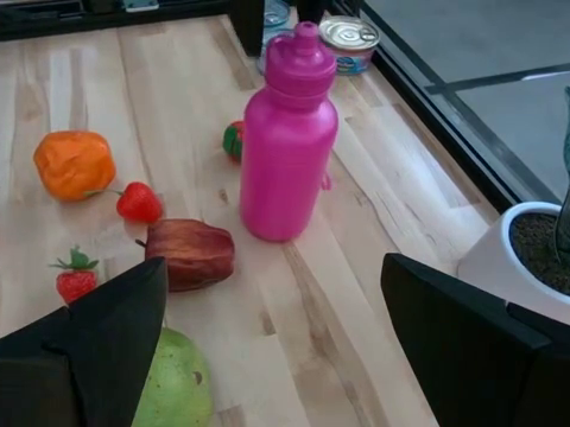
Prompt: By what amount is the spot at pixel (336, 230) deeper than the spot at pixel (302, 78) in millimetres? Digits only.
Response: 152

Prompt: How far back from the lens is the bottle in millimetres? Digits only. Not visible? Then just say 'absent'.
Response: 270

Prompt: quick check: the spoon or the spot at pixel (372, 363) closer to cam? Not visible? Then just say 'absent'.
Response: absent

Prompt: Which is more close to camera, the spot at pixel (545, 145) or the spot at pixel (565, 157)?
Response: spot at pixel (565, 157)

